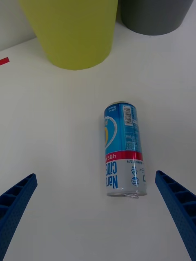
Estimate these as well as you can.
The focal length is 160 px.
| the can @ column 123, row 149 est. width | 2.0 in. |
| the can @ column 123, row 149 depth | 8.3 in. |
